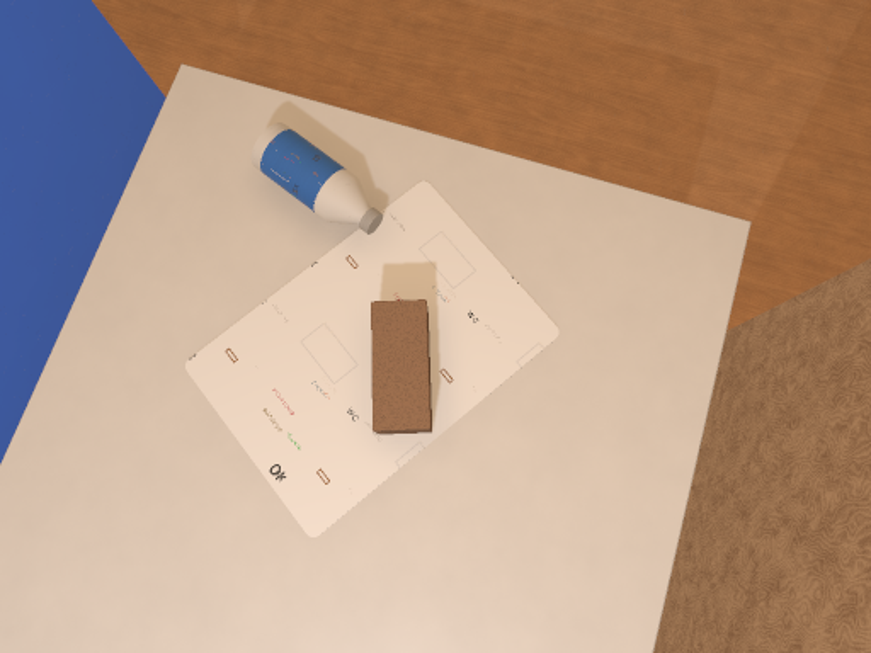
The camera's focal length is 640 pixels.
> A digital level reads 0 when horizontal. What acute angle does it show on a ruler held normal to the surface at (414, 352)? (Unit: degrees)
90 deg
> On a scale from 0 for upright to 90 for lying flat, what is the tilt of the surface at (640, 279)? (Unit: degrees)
90 deg
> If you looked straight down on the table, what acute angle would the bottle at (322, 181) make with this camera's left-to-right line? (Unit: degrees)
38 deg
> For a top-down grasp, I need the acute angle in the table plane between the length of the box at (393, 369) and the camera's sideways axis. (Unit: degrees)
88 deg
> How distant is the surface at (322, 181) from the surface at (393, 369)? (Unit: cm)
23.9 centimeters
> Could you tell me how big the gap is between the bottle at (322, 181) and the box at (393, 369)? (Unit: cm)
9.4 centimeters
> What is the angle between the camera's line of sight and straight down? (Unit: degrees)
13 deg
